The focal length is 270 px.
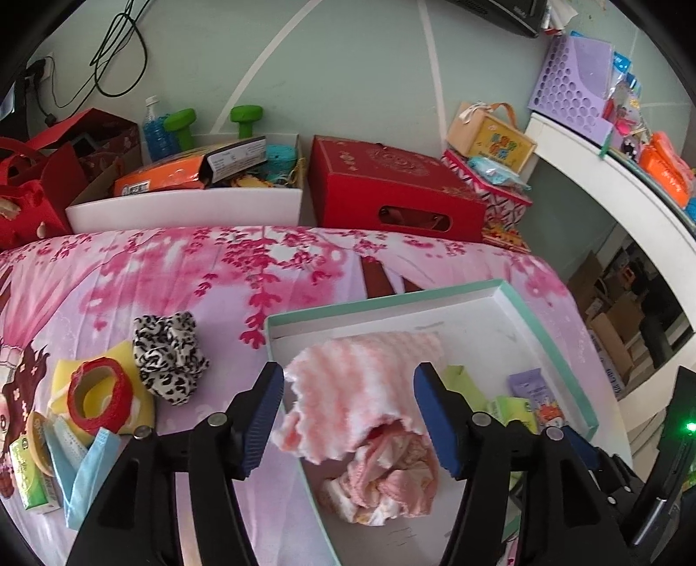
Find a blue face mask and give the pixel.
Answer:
[83,462]

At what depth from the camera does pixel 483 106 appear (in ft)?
1.483

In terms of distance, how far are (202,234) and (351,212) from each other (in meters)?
0.229

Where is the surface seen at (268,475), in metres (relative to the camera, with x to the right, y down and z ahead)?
(-0.053, 0.119, 0.148)

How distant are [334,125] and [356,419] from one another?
61.4 cm

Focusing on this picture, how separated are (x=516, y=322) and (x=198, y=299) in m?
0.364

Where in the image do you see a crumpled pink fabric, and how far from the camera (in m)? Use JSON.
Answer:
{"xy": [387, 475], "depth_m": 0.129}

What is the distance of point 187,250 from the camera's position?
0.879 ft

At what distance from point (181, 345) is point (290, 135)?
551 millimetres

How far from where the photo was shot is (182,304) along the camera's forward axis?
0.726ft

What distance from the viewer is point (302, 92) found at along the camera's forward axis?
45.1 centimetres

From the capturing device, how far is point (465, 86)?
464 mm

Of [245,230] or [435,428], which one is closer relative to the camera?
[435,428]

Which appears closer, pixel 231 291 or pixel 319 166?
pixel 231 291

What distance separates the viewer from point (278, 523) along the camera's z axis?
0.126 m

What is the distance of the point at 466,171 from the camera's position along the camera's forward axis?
528 mm

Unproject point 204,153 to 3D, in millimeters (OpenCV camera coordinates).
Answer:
(-189, -195, 280)

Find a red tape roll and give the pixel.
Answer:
[98, 396]

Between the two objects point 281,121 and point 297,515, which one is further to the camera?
point 281,121

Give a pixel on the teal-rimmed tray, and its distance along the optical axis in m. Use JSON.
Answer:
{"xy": [544, 335], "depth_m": 0.255}

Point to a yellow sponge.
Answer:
(65,383)

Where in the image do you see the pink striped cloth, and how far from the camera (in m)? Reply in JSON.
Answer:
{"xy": [366, 383], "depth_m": 0.142}

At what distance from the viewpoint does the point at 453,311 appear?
0.283 metres
